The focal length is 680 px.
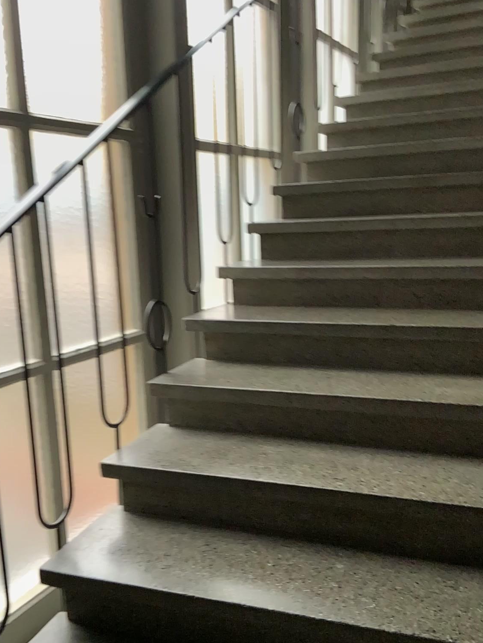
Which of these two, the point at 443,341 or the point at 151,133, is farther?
the point at 151,133

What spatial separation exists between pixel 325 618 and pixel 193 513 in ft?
1.82

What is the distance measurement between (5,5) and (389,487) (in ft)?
6.23

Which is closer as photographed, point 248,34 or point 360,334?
point 360,334

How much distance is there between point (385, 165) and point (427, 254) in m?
0.68

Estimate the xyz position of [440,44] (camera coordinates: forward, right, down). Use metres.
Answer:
(4.55, 1.29, -1.81)

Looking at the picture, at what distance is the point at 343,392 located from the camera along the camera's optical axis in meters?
2.05

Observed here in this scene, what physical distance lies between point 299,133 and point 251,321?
1653 mm

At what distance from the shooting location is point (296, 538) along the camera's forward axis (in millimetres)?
1779

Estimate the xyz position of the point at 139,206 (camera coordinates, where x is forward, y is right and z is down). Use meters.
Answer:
(2.79, -0.42, -0.47)

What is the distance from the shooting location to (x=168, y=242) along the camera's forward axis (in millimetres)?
3000

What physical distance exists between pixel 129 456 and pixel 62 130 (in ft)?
4.04

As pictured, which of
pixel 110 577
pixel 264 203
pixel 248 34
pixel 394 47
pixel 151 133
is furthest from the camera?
pixel 394 47

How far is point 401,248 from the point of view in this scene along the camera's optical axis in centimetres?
283

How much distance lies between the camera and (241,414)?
2.13 metres

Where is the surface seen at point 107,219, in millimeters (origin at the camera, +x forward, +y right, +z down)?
(2548, -502, -381)

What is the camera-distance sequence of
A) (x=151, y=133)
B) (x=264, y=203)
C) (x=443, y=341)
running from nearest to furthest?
(x=443, y=341) → (x=151, y=133) → (x=264, y=203)

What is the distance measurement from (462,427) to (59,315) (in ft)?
4.40

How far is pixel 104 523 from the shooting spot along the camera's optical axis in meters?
1.91

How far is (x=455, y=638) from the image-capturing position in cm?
137

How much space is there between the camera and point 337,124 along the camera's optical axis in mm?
3779

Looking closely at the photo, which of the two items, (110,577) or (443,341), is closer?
(110,577)

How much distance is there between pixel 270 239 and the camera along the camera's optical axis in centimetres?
315
